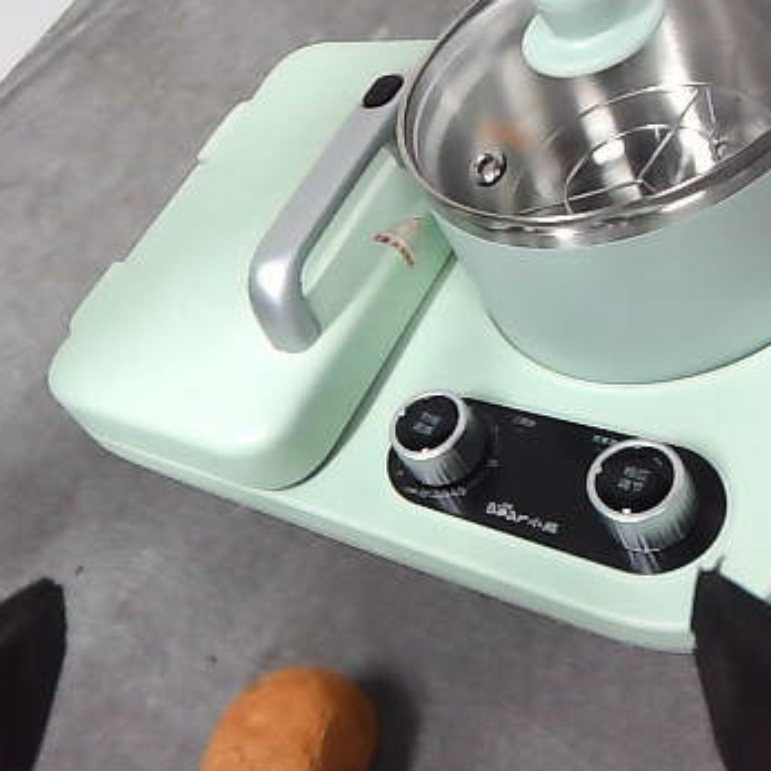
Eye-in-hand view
If the camera's axes are x right, y down, z forward, what are the coordinates of the lid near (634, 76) relative to the camera, in inches?
Answer:
(3.5, -4.0, 13.7)
Tell me the coordinates of the potato in the camera's frame of reference, where the axes are x right, y down, z forward, in inches.
Answer:
(-1.3, 5.5, 14.2)
